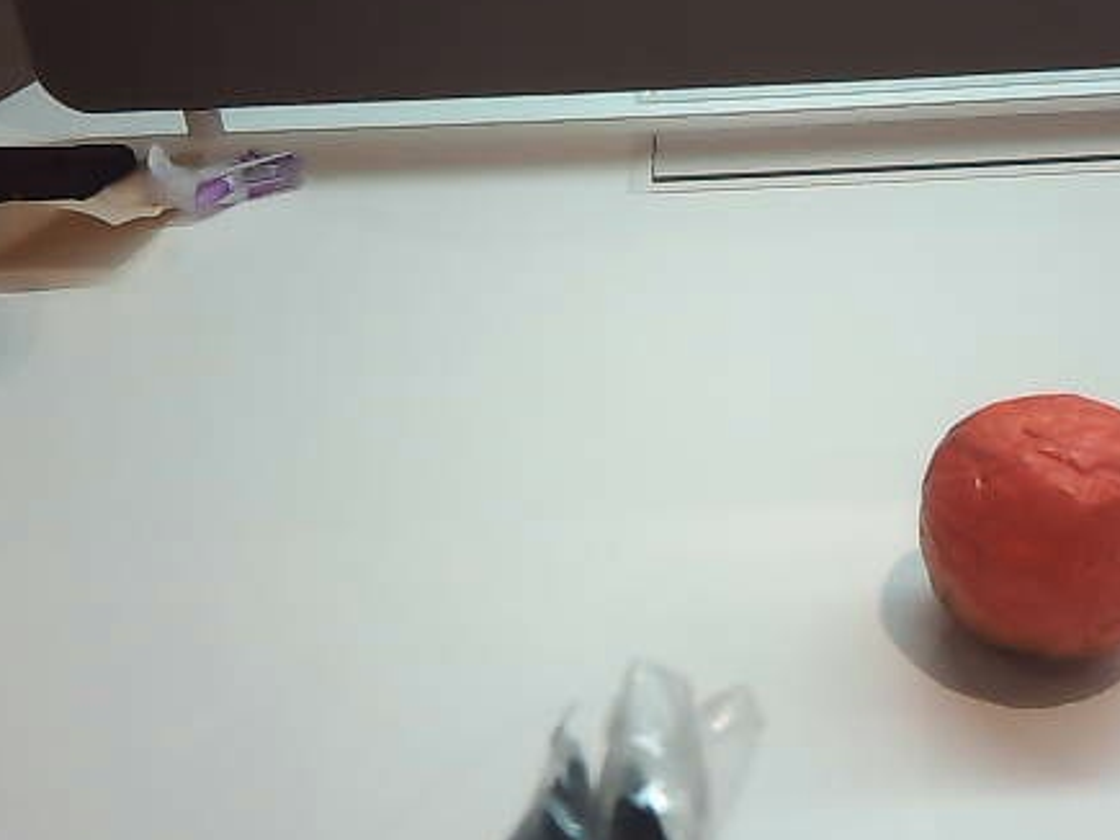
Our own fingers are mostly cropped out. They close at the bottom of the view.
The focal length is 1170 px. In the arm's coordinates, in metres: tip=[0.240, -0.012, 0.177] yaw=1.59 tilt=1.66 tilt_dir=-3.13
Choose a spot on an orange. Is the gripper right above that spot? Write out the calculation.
Orange: pixel (1054, 524)
Spot straight below the gripper: below the image
Offset right in the image ≈ 0.091 m
Offset up in the image ≈ 0.183 m
Image right, in the arm's axes = (cos(yaw), sin(yaw)) = (cos(1.59), sin(1.59)) = (-0.019, 1.000)
Image up, in the arm's axes = (-sin(yaw), cos(yaw)) = (-1.000, -0.019)
Move = offset right × image right + offset up × image up = 0.091 × (-0.019, 1.000) + 0.183 × (-1.000, -0.019) = (-0.185, 0.088) m
New position = tip + move = (0.240, -0.012) + (-0.185, 0.088) = (0.055, 0.076) m
Distance to move = √((-0.185)² + 0.088²) = 0.205 m
Lined up (within 0.02 m)? 0.205 ≥ 0.02, so no
